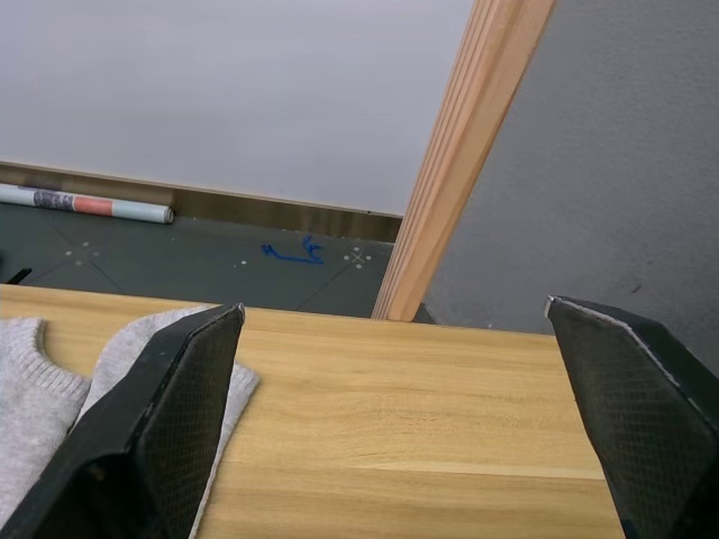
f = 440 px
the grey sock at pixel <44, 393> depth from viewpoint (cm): 19
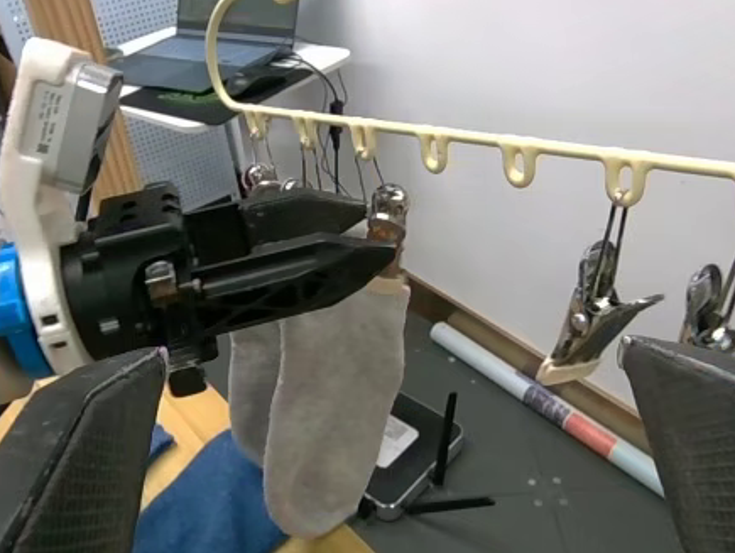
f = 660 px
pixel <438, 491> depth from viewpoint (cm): 106
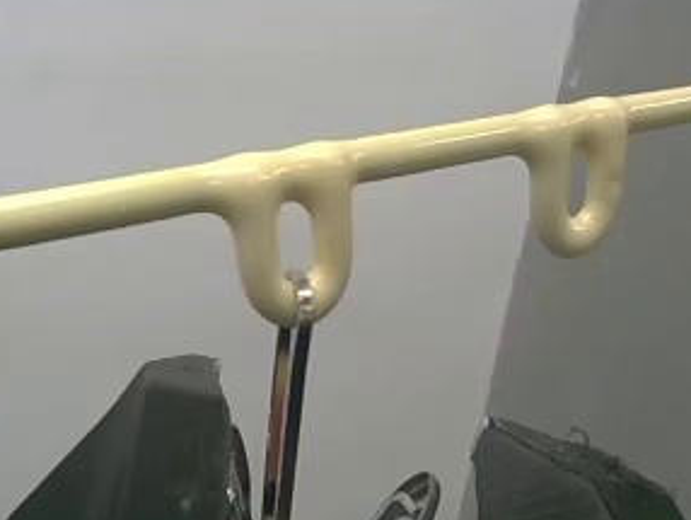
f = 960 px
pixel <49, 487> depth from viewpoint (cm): 8
